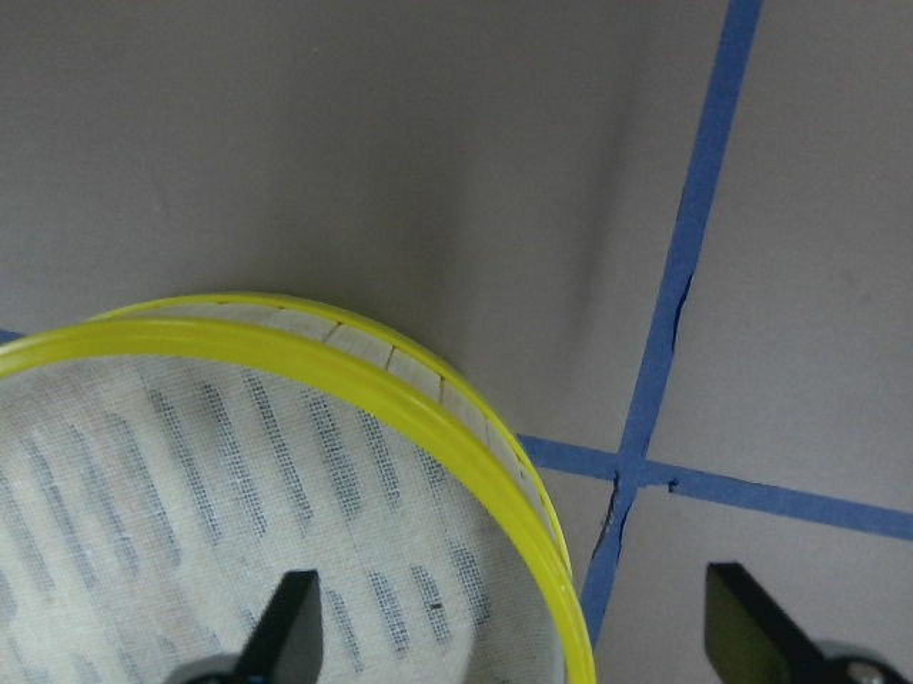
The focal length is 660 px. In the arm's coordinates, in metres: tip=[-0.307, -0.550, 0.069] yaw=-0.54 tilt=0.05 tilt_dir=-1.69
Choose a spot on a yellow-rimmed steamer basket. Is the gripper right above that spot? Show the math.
Yellow-rimmed steamer basket: pixel (204, 445)
Going straight down, the gripper lands at: (498, 523)
Offset right in the picture: about -0.085 m
Offset up in the picture: about 0.025 m
Picture right, in the arm's axes = (cos(yaw), sin(yaw)) = (cos(-0.54), sin(-0.54)) = (0.858, -0.514)
Picture up, in the arm's axes = (-sin(yaw), cos(yaw)) = (0.514, 0.858)
Move = offset right * picture right + offset up * picture up = -0.085 * (0.858, -0.514) + 0.025 * (0.514, 0.858) = (-0.060, 0.065) m
New position = tip + move = (-0.307, -0.550) + (-0.060, 0.065) = (-0.367, -0.485) m
Length of the move = sqrt((-0.060)^2 + 0.065^2) = 0.088 m
Lined up (within 0.02 m)? 0.088 >= 0.02, so no
